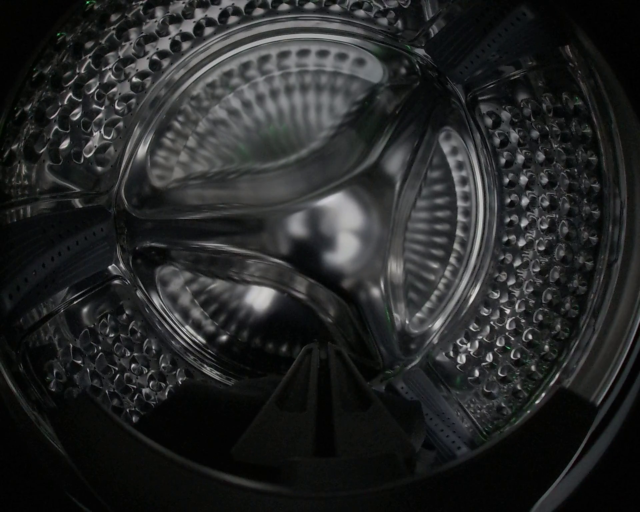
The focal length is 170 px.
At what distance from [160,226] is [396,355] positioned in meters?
0.337

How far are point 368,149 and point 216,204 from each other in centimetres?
14.0

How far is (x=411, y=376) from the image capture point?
21.2 centimetres

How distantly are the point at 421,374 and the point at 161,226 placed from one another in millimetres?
392

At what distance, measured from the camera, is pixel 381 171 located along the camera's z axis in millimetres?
137

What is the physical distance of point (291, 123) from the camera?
4.92 inches

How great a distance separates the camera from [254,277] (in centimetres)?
16.2

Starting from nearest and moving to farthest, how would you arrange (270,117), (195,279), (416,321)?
(270,117)
(195,279)
(416,321)

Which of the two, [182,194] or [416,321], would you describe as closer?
[182,194]

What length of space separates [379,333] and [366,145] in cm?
20.2

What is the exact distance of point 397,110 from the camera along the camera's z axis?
130mm

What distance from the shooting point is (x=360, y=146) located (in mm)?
131

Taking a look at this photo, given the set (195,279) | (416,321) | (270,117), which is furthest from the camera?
(416,321)

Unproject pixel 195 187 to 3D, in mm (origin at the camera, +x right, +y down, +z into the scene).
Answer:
(-113, -62, 130)

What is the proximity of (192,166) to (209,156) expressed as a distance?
2.1cm

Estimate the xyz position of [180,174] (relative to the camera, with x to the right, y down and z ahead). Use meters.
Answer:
(-0.136, -0.080, 0.130)

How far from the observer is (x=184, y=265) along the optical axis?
0.155 metres

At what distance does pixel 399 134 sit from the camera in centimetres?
13.2

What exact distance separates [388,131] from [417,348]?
293 mm

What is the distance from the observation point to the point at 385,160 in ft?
0.442

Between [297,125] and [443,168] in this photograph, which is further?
[443,168]

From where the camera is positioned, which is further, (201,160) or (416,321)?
(416,321)

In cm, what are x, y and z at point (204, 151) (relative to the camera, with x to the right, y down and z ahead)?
(-10.8, -9.7, 12.8)
